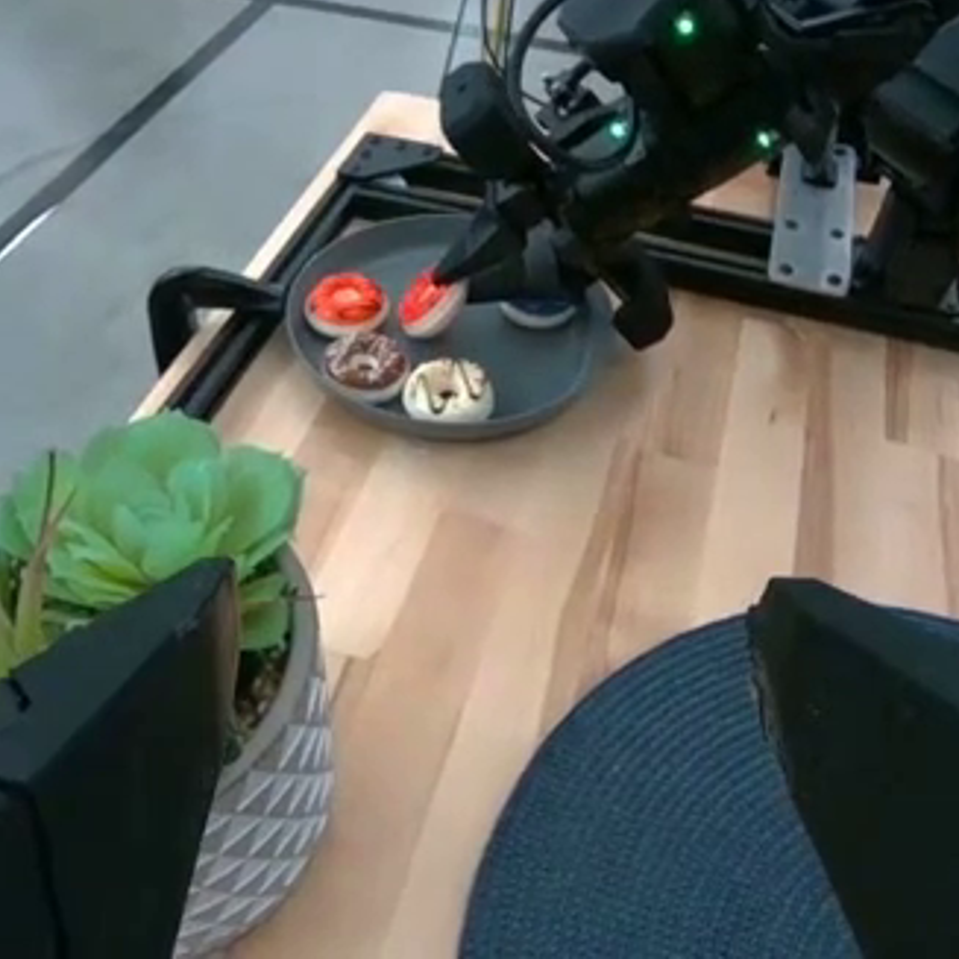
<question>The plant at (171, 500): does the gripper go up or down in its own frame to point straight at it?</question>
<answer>You'd move down.</answer>
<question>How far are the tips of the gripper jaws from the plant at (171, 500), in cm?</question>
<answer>About 20.6 centimeters from the plant at (171, 500).</answer>
